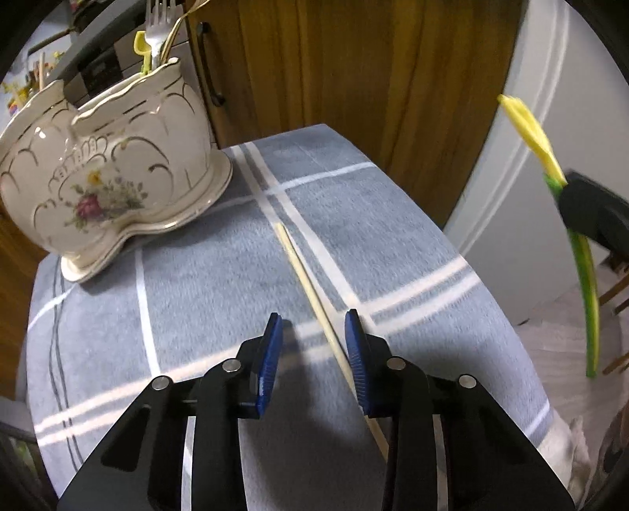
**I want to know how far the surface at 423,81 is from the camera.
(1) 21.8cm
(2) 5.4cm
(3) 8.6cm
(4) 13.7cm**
1

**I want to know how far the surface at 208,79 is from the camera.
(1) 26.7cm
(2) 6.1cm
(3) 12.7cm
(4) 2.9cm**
1

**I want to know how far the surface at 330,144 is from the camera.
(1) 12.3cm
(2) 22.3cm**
2

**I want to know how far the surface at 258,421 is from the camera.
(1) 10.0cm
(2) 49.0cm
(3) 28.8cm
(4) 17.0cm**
1

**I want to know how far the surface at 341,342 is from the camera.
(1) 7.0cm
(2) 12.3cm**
2

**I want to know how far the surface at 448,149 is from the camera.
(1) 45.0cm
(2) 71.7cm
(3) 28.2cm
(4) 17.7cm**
3

